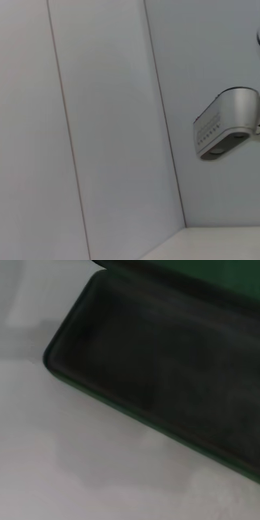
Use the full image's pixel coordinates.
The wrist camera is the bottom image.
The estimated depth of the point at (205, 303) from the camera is 23.9 centimeters.
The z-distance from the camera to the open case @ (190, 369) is 24.8 centimeters.
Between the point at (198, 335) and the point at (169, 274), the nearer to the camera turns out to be the point at (169, 274).
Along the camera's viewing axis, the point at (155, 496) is 23.5 centimeters out.
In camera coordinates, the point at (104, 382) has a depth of 25.2 centimeters.
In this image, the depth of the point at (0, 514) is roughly 24.4 centimeters.
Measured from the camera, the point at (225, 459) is 23.3 centimeters away.
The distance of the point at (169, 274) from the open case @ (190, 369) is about 6.1 centimeters.
